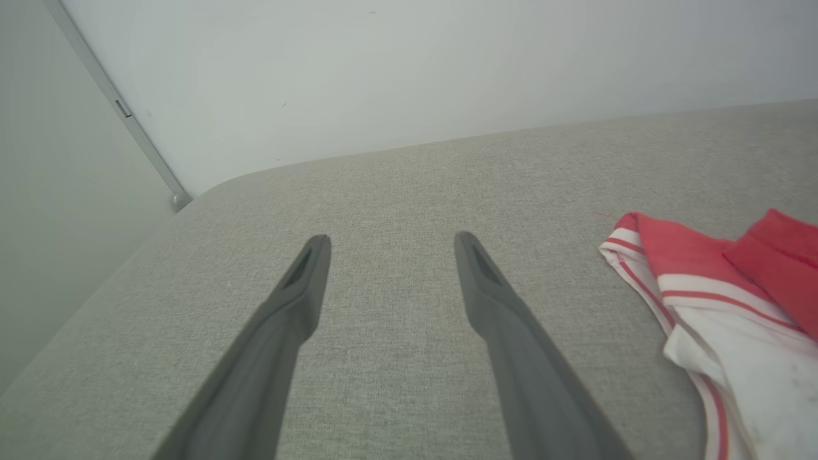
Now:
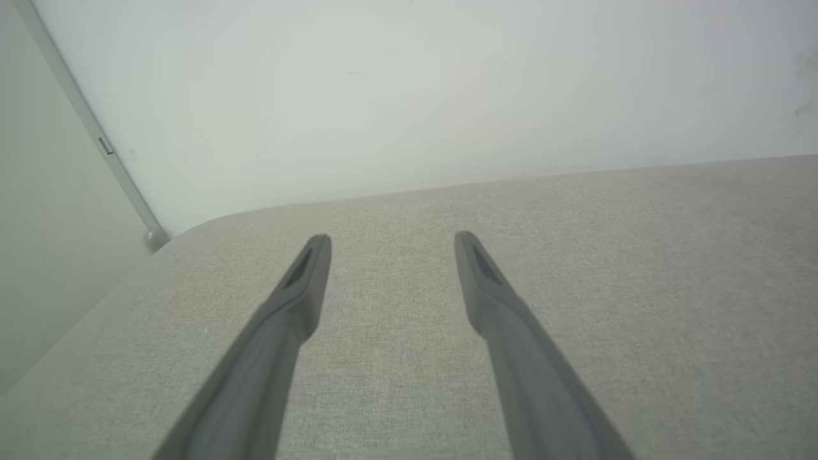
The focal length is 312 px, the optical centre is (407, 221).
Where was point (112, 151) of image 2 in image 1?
[130, 113]
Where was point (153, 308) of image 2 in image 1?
[176, 264]
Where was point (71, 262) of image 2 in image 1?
[100, 226]
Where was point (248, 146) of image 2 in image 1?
[264, 102]
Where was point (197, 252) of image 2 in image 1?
[218, 209]
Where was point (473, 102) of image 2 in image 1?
[505, 41]
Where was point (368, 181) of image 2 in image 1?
[390, 136]
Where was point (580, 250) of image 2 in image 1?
[638, 195]
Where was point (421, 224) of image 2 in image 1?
[452, 173]
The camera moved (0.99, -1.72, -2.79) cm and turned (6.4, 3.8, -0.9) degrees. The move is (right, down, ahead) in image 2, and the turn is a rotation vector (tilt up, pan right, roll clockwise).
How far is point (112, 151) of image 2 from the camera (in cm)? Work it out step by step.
Match in image 1: (130, 113)
Lens distortion: too large to triangulate
Depth ~ 65.9 cm
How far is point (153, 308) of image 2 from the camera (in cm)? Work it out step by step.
Match in image 1: (176, 264)
Lens distortion: too large to triangulate
Depth ~ 31.1 cm
